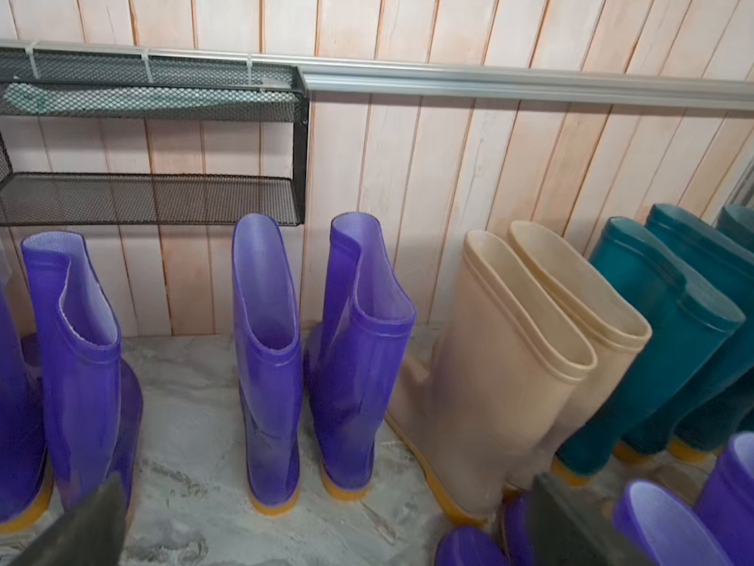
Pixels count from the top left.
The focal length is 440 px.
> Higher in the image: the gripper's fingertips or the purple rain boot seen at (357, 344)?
The purple rain boot seen at (357, 344) is higher in the image.
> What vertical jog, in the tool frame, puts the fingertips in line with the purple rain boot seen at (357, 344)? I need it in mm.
Shift 139 millimeters down.
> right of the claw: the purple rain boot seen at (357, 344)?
Yes
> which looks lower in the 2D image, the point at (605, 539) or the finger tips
In the 2D image, the point at (605, 539) appears lower than the finger tips.
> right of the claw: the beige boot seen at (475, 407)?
Yes
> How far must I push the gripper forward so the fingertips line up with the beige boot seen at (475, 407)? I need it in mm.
233 millimeters from the fingertips.
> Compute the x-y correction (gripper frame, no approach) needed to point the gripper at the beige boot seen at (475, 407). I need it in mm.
Move 136 millimeters right and 220 millimeters down.
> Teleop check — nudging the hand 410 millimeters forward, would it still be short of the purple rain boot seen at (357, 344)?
No
